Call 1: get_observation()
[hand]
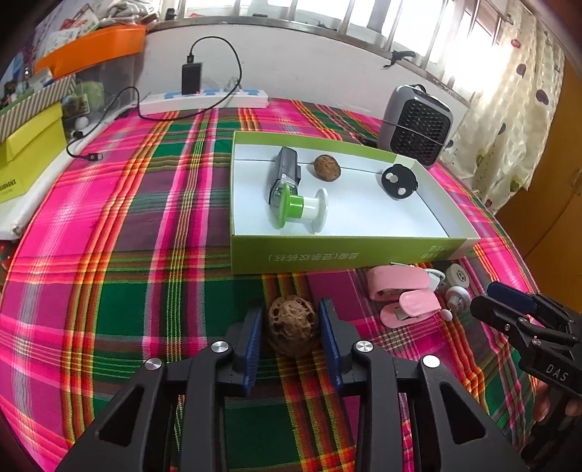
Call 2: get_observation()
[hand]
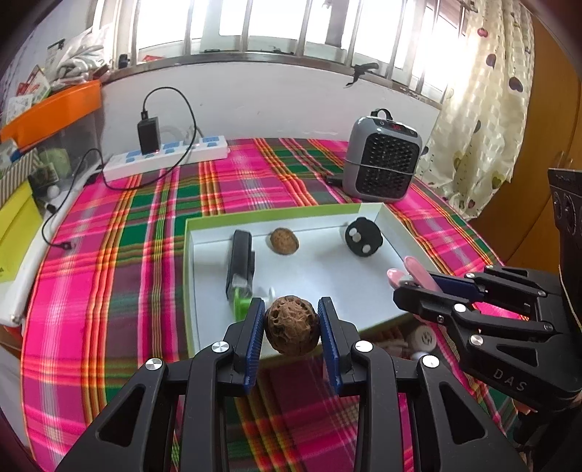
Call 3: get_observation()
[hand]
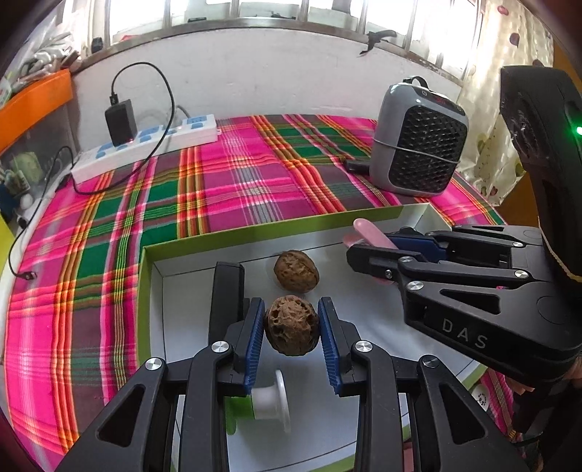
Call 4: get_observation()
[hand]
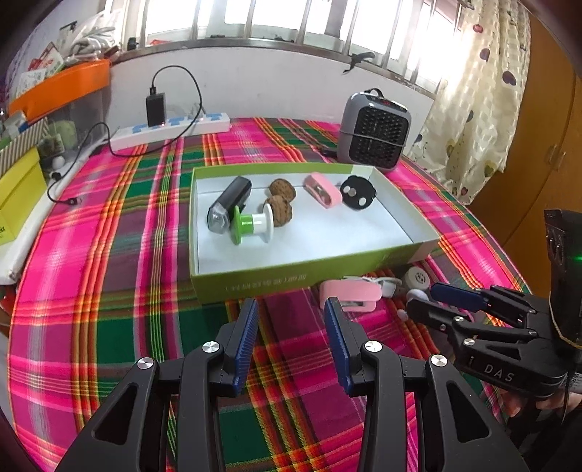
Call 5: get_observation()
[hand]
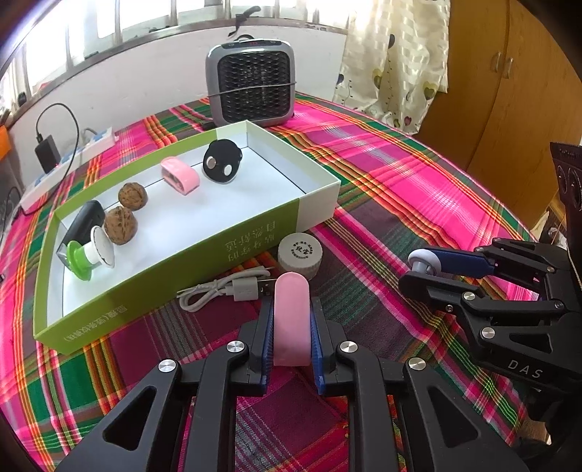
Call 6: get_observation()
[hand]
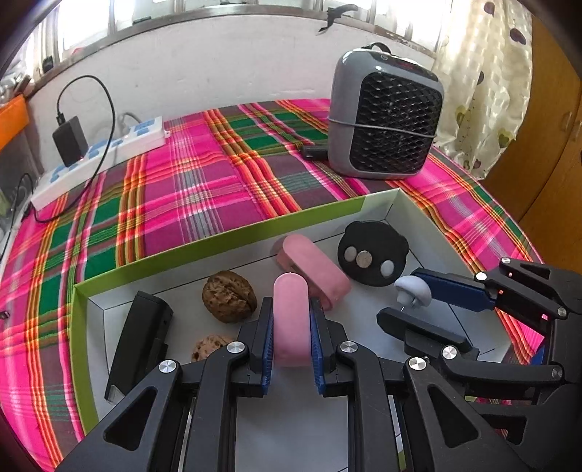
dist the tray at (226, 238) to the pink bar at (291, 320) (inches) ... 2
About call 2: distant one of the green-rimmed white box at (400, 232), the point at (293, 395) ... green-rimmed white box at (400, 232)
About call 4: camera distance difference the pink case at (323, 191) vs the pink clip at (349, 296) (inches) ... 4
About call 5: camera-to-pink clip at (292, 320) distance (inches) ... 4
